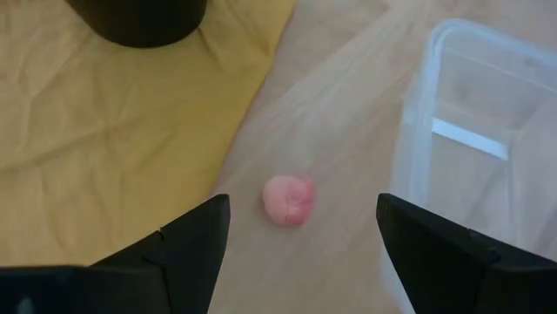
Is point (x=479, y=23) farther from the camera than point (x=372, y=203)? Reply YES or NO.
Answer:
YES.
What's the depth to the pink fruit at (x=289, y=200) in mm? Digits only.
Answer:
153
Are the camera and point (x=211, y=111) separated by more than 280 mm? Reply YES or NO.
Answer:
NO.
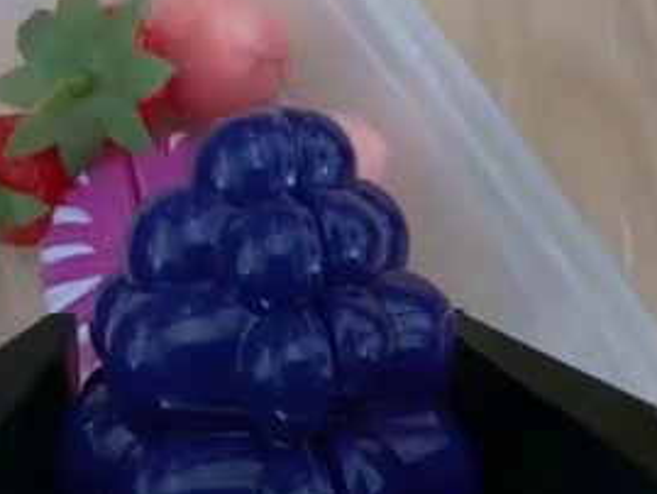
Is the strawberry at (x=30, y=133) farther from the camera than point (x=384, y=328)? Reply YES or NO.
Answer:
YES.
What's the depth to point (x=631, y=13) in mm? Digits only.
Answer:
207
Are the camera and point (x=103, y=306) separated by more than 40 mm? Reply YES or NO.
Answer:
YES.
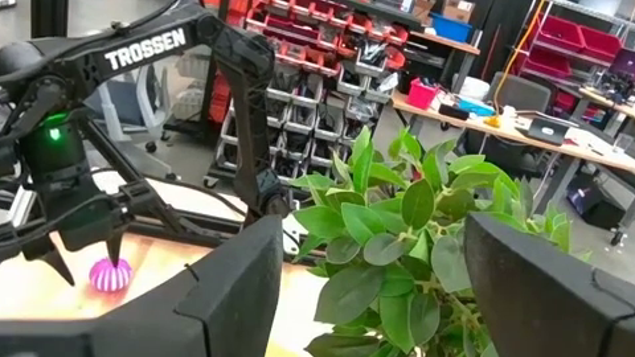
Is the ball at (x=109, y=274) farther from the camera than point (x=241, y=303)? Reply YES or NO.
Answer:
YES.
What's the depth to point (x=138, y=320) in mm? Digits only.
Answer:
58
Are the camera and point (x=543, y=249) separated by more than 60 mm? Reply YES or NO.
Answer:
YES.
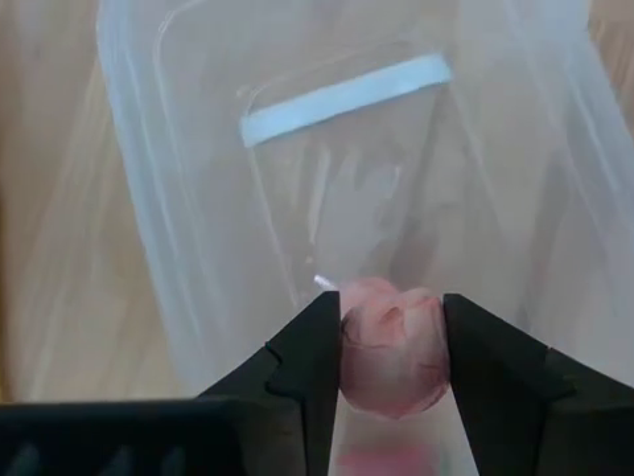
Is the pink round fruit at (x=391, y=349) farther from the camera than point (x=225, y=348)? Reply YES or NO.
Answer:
NO.
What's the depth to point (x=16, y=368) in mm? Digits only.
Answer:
176
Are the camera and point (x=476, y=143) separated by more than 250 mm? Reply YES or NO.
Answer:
NO.
